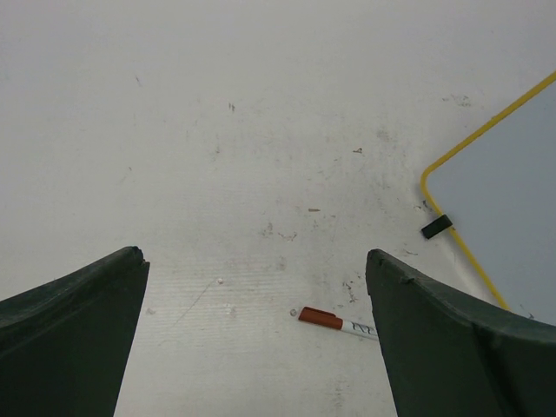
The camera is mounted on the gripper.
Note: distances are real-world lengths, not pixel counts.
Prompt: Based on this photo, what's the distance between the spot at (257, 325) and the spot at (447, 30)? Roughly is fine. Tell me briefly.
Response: About 18 in.

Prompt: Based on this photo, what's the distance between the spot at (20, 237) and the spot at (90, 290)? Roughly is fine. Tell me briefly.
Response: About 13 in.

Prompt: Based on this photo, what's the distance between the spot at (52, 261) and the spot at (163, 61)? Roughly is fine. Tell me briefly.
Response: About 10 in.

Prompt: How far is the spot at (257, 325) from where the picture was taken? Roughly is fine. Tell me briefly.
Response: The depth is 14 in.

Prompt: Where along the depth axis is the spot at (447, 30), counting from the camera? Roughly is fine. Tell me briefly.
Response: About 20 in.

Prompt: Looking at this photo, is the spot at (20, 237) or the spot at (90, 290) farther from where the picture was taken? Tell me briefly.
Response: The farther one is the spot at (20, 237).

